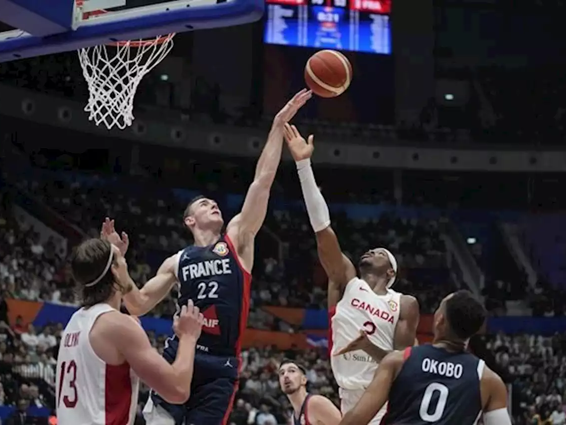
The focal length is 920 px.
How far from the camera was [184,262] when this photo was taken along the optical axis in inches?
207

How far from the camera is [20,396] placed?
13.2 m

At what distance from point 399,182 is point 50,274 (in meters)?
11.0

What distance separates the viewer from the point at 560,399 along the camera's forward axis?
61.3 feet

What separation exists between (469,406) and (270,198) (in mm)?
19791

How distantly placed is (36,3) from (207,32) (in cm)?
1871

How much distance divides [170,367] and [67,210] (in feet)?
53.5

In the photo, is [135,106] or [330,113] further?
[330,113]

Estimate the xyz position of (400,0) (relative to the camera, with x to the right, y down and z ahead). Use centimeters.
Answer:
(331, -597, 2579)

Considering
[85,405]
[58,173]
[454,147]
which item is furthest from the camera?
[454,147]

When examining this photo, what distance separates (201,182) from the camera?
2320cm

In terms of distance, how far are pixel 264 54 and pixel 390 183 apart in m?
4.89

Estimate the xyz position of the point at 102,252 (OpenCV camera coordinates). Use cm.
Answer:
(-71, 15, 358)

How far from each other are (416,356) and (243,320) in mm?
1498

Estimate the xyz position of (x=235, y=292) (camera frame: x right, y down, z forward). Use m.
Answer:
(-0.26, 0.44, 5.11)

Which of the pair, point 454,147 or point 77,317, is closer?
point 77,317

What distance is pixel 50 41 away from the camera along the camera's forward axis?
6.09 metres

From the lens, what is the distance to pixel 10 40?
20.6ft

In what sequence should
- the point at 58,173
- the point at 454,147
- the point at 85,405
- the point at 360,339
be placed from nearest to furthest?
the point at 85,405, the point at 360,339, the point at 58,173, the point at 454,147

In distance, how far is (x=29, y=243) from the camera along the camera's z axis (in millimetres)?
17480

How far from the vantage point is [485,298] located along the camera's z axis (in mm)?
22458

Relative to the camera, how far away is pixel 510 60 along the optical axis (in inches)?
1030
